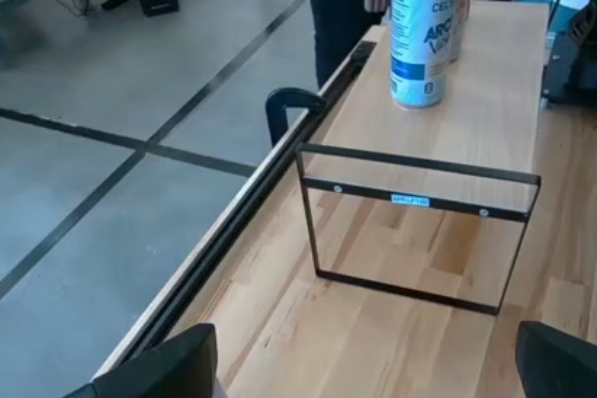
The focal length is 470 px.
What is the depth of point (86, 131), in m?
2.38
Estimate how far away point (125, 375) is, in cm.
7.9
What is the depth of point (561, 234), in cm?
54.9
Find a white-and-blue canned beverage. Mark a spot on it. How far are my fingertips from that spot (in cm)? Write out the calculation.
Where the fingertips would meet: at (369, 347), depth ≈ 11.0 cm
White-and-blue canned beverage: at (420, 50), depth ≈ 44.3 cm
Forward = object depth - fingertip depth = 44.3 - 11.0 = 33.3 cm
Right of the fingertips ≈ 7.9 cm
Down from the fingertips ≈ -22.3 cm
Total distance = √(forward² + right² + down²) = √(33.3² + 7.9² + (-22.3)²) = 40.8 cm
